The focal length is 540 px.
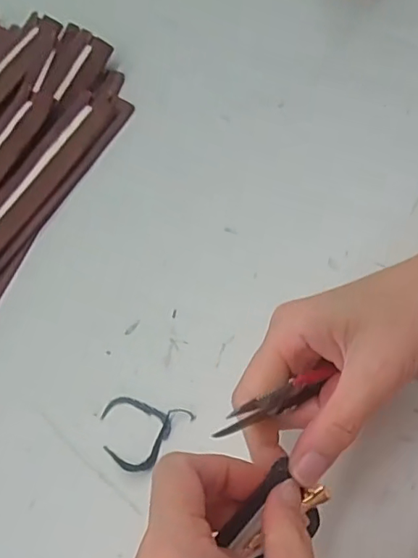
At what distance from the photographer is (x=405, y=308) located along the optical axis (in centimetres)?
23.7

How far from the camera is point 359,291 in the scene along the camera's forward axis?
0.25m

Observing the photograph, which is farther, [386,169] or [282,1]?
[282,1]

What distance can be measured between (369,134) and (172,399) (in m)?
0.24

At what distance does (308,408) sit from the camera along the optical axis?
250 millimetres

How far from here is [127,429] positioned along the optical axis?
33.2cm

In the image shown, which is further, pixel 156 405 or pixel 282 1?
pixel 282 1

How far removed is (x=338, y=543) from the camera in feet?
0.90

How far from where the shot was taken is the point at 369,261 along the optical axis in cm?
35.9

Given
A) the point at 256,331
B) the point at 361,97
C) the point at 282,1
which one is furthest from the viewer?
the point at 282,1

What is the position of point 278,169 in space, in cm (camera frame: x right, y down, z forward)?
(5.3, -7.9, 40.8)

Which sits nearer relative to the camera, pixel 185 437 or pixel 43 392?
pixel 185 437

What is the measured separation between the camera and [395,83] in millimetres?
433

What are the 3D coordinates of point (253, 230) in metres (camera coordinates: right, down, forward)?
(0.032, -0.032, 0.380)

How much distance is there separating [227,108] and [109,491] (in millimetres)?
295

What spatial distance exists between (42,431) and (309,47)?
359 millimetres

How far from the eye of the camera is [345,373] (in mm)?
228

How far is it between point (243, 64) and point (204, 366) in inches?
10.90

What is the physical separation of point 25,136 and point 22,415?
21.1 cm

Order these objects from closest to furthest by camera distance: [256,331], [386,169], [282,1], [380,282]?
[380,282], [256,331], [386,169], [282,1]

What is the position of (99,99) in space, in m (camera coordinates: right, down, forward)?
(-0.081, -0.136, 0.458)

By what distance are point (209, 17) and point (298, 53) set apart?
0.09 metres

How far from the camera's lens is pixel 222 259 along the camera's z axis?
0.38 meters
